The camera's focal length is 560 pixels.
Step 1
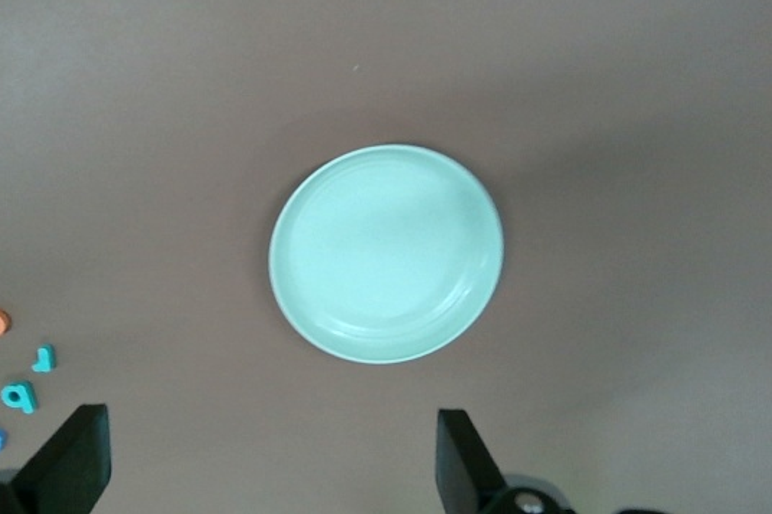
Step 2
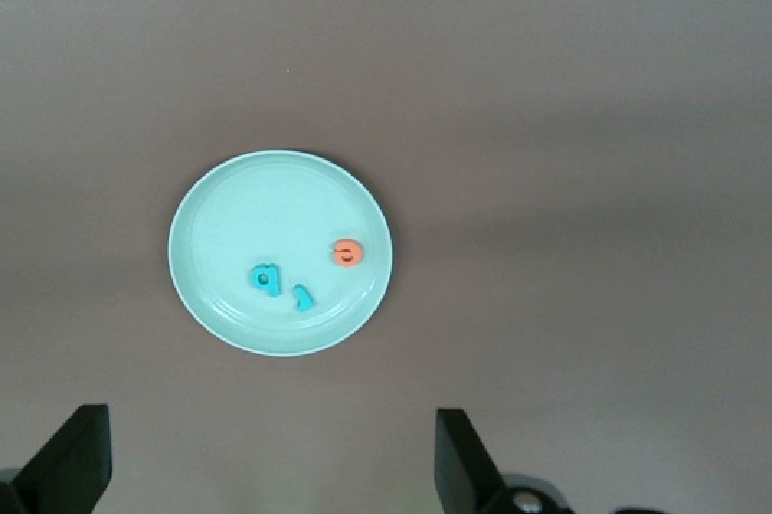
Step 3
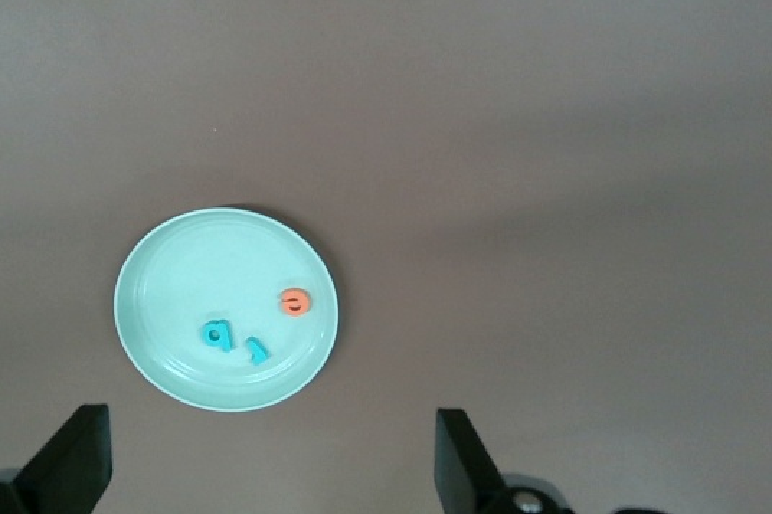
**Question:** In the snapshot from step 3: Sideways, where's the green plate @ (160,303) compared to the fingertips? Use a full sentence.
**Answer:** Relative to the jaws, the side-to-side position of the green plate @ (160,303) is 127 millimeters to the left.

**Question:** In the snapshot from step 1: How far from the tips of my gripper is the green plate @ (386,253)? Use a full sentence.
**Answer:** From the end effector fingertips to the green plate @ (386,253) it is 339 millimeters.

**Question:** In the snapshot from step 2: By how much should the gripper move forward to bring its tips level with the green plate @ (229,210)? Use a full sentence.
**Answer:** Along where the gripper points, the separation between its tips and the green plate @ (229,210) is 342 millimeters.

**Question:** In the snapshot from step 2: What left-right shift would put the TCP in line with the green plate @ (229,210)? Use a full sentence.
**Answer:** The horizontal offset in the image from the tool tip to the green plate @ (229,210) is 62 millimeters to the left.

